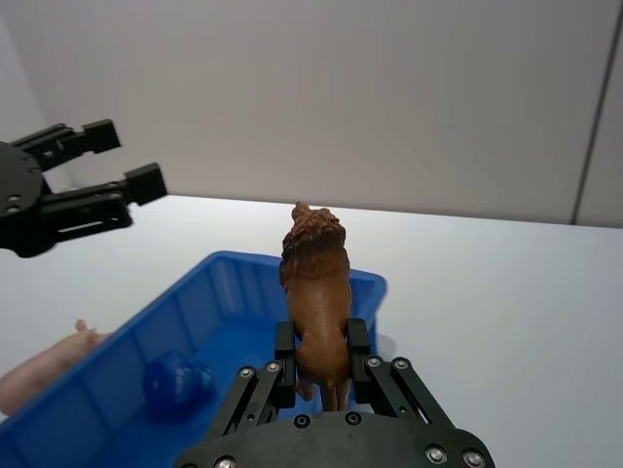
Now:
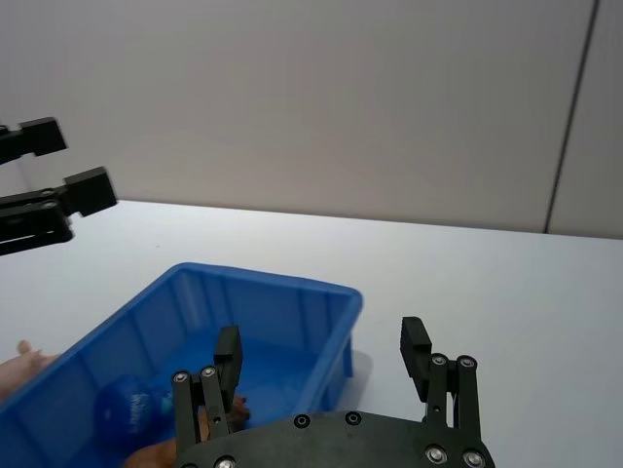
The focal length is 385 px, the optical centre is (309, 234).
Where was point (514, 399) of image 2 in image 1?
[532, 382]
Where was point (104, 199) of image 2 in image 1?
[156, 191]
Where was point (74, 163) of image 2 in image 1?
[114, 159]
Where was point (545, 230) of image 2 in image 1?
[573, 222]
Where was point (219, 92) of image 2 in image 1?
[250, 89]
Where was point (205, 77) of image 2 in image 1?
[237, 75]
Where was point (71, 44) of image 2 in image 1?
[112, 47]
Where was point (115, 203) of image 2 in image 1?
[164, 194]
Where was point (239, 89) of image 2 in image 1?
[269, 86]
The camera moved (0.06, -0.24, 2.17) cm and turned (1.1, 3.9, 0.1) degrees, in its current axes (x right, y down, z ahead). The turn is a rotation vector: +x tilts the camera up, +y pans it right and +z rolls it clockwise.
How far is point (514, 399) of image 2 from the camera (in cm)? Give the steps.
Same point in image 1: (532, 382)
Lens distortion: small
Corrected for the turn = (532, 382) rotated by (-1.1, -3.9, -0.1) degrees = (500, 385)
Shift in x = 500 − 514 = -14 px
Pixels from centre = 500 − 309 = 191 px
Depth = (focal length × move right − pixels from centre × move ahead) / shift = (385 × 0.06 − 191 × 2.17) / (-14) = (23.1 − 414.47) / (-14) = -391.37 / (-14) = 28.0 cm
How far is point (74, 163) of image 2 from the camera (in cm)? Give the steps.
Same point in image 1: (114, 159)
Lens distortion: small
Corrected for the turn = (114, 159) rotated by (-1.1, -3.9, -0.1) degrees = (81, 164)
Shift in x = 81 − 74 = 7 px, too small to triangulate
Depth by eye ≈ 71.4 cm
